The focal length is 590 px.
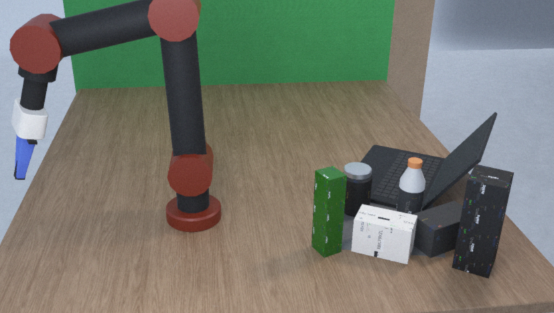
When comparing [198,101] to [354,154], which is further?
[354,154]

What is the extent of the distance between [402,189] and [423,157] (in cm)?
36.5

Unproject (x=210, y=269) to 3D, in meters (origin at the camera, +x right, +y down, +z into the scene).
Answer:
(-0.132, 0.226, 1.175)

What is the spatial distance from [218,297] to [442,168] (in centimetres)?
72.2

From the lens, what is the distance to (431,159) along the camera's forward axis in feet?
5.274

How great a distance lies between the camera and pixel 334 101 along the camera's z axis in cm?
203.4

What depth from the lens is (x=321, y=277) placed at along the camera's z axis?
3.804 ft

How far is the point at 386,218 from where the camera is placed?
1207 millimetres

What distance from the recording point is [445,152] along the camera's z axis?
1684 mm

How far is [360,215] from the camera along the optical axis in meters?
1.214

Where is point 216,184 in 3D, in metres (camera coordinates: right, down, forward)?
(-0.152, 0.072, 1.490)

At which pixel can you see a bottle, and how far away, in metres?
[411,188], 1.267 metres

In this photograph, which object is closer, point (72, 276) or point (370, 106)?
point (72, 276)

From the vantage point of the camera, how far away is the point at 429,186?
1.473 m

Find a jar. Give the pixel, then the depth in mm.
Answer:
(357, 186), 1320 mm

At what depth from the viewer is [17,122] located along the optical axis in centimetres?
119.8

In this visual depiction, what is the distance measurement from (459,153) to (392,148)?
22.4cm

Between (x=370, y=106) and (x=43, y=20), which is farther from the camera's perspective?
(x=370, y=106)

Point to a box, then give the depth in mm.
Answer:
(481, 220), 1122 mm

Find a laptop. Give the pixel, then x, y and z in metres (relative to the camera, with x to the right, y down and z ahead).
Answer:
[432,168], at (0.409, 0.033, 1.557)

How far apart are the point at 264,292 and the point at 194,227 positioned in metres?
0.253
